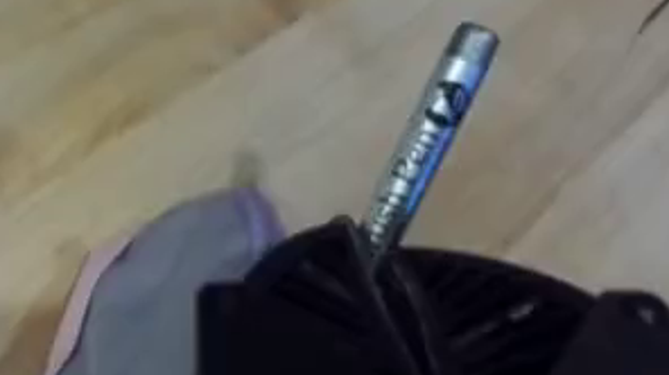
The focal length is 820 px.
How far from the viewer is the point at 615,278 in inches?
16.01

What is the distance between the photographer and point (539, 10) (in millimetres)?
446

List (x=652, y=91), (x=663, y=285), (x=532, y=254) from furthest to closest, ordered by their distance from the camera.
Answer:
(x=652, y=91)
(x=663, y=285)
(x=532, y=254)

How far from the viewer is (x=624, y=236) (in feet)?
1.38

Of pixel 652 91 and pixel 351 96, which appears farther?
pixel 652 91

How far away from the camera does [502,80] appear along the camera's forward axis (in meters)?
0.41

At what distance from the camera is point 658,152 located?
0.45m

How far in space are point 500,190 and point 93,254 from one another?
0.631 feet

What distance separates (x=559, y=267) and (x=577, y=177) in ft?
0.17

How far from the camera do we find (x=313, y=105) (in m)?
0.35

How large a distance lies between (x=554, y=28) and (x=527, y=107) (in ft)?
0.18

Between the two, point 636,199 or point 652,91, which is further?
point 652,91

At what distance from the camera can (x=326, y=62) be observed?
0.37m

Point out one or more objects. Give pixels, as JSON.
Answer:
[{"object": "pen", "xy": [430, 129]}]

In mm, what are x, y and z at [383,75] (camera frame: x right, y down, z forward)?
(20, -50, 380)

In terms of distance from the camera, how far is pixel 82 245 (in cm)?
28.2

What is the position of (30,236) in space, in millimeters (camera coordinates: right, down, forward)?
(-106, 17, 274)

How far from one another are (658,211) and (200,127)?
24.0 cm
